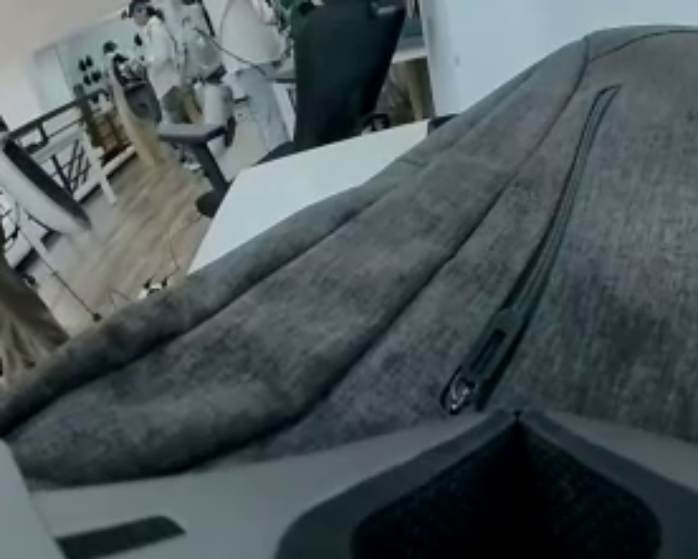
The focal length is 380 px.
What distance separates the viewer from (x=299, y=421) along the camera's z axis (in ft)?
0.463

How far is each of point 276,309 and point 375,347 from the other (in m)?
0.039

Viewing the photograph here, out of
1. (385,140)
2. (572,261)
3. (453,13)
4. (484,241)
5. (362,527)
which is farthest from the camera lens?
(453,13)

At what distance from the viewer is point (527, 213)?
5.37 inches

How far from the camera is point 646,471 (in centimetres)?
6.0

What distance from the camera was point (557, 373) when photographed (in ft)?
0.363

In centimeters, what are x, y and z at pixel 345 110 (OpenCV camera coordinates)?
(-3.4, -48.3, 107.3)

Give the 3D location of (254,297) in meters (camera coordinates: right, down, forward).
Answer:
(-0.036, 0.007, 0.154)

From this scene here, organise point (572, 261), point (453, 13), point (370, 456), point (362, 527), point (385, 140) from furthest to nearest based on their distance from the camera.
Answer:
point (453, 13), point (385, 140), point (572, 261), point (370, 456), point (362, 527)

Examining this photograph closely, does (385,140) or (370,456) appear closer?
(370,456)

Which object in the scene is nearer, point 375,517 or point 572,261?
point 375,517

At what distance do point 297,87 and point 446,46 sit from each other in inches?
15.99

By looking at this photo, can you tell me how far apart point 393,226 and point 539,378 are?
3.20 inches

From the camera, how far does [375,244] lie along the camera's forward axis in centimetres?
15.4

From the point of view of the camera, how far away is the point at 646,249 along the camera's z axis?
9.8cm

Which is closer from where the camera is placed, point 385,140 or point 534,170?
point 534,170

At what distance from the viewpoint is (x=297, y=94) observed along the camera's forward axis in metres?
0.893

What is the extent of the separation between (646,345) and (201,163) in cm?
120.9

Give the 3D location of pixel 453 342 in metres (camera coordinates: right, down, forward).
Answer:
(0.035, 0.023, 0.132)

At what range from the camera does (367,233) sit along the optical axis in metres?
0.156

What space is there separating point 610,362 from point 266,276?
0.128m

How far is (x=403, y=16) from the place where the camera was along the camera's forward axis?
966 millimetres

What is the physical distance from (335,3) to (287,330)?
2.967 feet
